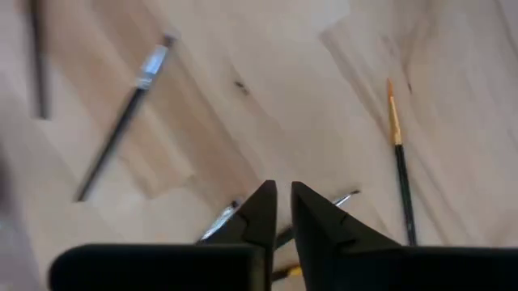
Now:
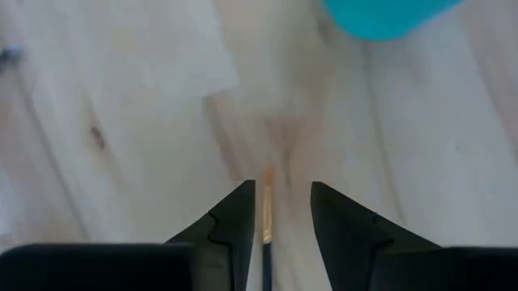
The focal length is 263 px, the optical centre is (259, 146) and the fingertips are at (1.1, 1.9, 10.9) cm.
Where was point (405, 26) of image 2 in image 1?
out of view
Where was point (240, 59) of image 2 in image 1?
out of view
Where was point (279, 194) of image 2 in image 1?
[402, 101]
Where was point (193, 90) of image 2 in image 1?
[311, 28]
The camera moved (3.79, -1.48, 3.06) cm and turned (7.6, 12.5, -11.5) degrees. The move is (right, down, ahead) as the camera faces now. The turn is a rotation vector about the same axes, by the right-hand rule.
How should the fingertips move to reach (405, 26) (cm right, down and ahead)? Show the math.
Match in image 1: out of view, so can't triangulate
Depth by eye ≈ 10.6 cm
Right of the camera = (x - centre x) × depth / focal length = (405 - 259) × 10.6 / 263 = 5.9 cm
Down from the camera = (y - centre y) × depth / focal length = (26 - 146) × 10.6 / 263 = -4.8 cm
From the fingertips = (right, down, depth) - fingertips = (5.9, -4.8, 10.6) - (1.1, 1.9, 10.9) = (4.8, -6.7, -0.3) cm
Is that point where the fingertips would close? no
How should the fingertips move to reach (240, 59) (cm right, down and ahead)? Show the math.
Match in image 1: out of view, so can't triangulate
Depth by eye ≈ 12.4 cm
Right of the camera = (x - centre x) × depth / focal length = (240 - 259) × 12.4 / 263 = -0.9 cm
Down from the camera = (y - centre y) × depth / focal length = (59 - 146) × 12.4 / 263 = -4.1 cm
From the fingertips = (right, down, depth) - fingertips = (-0.9, -4.1, 12.4) - (1.1, 1.9, 10.9) = (-2.0, -6.0, 1.5) cm
Is that point where the fingertips would close? no
